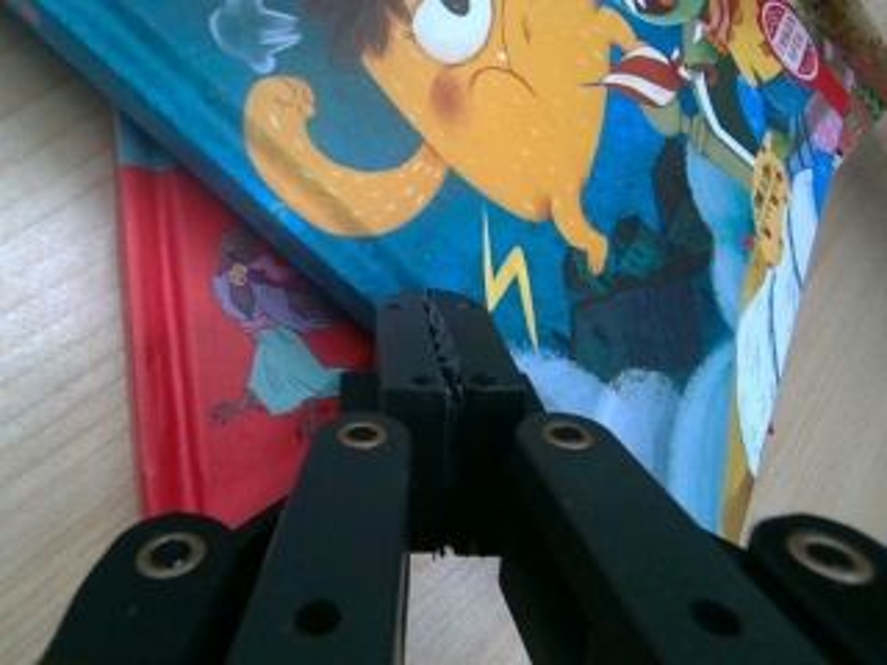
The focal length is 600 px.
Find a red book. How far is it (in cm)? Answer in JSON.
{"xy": [245, 344], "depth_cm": 11.1}
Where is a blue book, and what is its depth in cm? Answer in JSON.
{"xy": [627, 103], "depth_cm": 17.2}
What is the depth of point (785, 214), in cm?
19.6
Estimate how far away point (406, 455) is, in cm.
7.0
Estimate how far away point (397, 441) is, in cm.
7.3
